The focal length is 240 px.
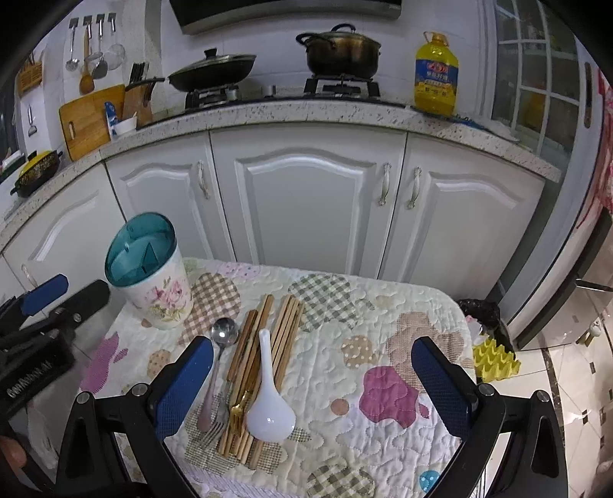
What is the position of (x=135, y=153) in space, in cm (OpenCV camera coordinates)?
(-50.5, -34.7, 48.5)

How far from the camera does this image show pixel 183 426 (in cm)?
21.1

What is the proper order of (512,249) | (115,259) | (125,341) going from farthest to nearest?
(512,249)
(125,341)
(115,259)

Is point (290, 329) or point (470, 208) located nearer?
point (290, 329)

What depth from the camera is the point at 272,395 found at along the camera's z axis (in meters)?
0.240

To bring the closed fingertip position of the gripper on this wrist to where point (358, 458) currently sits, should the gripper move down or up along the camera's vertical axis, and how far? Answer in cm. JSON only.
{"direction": "down", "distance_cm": 16.5}

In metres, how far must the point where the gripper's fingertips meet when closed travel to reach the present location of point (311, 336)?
0.190

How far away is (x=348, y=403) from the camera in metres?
0.244

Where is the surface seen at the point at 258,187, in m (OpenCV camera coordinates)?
(-0.125, -0.209, 0.551)

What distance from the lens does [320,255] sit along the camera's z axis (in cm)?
67.8

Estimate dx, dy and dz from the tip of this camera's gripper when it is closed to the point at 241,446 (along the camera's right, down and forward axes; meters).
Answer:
(-0.075, 0.155, 0.071)

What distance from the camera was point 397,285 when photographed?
375mm

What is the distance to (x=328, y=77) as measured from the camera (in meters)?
0.514

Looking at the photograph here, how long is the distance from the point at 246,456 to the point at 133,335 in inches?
10.39

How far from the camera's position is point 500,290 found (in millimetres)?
648

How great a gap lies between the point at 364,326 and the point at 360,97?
2.218 ft

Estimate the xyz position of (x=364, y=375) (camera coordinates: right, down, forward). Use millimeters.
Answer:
(69, 129, 269)

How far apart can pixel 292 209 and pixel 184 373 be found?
541mm

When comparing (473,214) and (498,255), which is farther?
(498,255)

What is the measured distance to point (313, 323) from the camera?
1.072ft

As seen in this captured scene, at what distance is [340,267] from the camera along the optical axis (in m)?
0.700

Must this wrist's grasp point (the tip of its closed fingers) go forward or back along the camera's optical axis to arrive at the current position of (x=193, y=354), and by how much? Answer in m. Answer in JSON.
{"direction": "back", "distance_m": 0.038}

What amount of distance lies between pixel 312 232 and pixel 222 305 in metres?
0.349

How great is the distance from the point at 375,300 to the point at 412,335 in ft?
0.261

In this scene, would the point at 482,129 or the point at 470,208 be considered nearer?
the point at 482,129

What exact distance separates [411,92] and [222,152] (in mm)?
799

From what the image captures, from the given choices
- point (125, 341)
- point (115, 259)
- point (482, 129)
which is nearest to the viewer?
point (115, 259)
